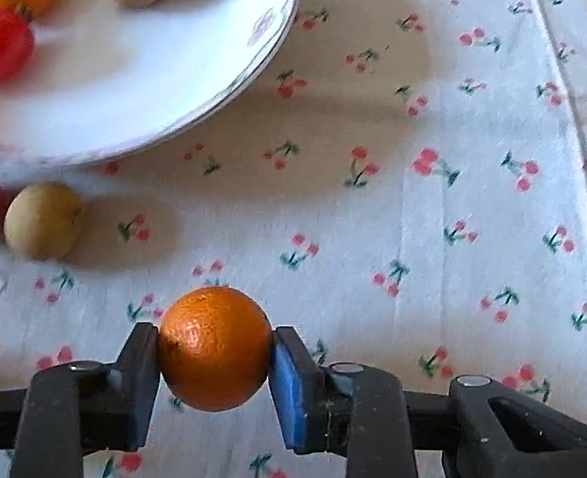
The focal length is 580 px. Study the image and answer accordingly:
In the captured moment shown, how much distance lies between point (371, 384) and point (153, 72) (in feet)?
0.60

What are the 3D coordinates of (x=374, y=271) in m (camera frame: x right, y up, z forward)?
(0.029, -0.012, 0.209)

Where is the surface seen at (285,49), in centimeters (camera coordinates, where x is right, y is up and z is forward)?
(-0.2, 8.3, 24.9)

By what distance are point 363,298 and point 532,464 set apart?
0.14m

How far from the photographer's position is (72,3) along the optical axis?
251 millimetres

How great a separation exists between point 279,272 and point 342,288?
0.077 feet

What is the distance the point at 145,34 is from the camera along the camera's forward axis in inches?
9.62

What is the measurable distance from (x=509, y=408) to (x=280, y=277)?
0.13 meters

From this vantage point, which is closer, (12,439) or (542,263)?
(12,439)

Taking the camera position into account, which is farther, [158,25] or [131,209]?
[158,25]

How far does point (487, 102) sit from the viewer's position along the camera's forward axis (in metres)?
0.23

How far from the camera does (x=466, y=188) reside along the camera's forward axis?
0.22 meters

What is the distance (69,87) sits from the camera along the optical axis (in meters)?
0.23

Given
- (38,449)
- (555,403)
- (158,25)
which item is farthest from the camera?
(158,25)

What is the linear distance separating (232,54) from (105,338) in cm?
12.4

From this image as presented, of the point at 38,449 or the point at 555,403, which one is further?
the point at 555,403

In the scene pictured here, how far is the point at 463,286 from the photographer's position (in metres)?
0.21

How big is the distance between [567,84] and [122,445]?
0.24 metres

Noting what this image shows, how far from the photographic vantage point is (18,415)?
0.08 meters

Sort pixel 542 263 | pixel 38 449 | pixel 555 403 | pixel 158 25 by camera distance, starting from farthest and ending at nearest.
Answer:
pixel 158 25 > pixel 542 263 > pixel 555 403 > pixel 38 449

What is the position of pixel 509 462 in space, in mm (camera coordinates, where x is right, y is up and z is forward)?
(28, -29, 68)

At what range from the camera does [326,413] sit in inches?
3.99

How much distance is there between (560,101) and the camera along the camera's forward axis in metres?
0.23
